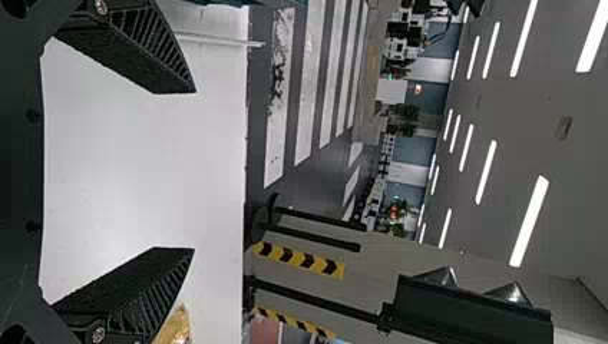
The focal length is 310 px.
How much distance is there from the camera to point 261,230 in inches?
105.76

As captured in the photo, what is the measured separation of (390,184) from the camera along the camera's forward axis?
563.17 inches

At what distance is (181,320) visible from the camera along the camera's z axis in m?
0.51

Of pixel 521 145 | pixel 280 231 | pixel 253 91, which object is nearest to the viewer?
pixel 253 91

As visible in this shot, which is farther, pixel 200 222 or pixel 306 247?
pixel 306 247

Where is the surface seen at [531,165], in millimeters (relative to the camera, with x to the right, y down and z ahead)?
(2928, -64, 3975)

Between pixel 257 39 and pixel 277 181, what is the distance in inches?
51.36

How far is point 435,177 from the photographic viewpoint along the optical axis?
1217.0cm

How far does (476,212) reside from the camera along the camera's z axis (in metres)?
5.99

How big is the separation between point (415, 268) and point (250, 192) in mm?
1492

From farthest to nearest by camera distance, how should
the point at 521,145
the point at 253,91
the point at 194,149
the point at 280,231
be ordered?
the point at 521,145, the point at 280,231, the point at 253,91, the point at 194,149

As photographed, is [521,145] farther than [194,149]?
Yes

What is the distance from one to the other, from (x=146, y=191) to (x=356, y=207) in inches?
384.63

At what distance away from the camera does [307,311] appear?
2.66m

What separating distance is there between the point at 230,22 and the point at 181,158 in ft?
0.79

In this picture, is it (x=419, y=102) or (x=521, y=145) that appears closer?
(x=521, y=145)

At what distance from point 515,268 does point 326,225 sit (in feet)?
5.63

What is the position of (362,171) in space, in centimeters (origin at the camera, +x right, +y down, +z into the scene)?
(180.3, 2.5, 970.8)

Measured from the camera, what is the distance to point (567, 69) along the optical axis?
11.543ft

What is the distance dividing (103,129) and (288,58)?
2.51 meters

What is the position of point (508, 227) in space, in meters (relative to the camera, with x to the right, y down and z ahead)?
(2.845, 0.792, 4.299)

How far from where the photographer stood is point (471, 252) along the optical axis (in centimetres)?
578.7

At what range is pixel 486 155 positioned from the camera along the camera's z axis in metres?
6.04
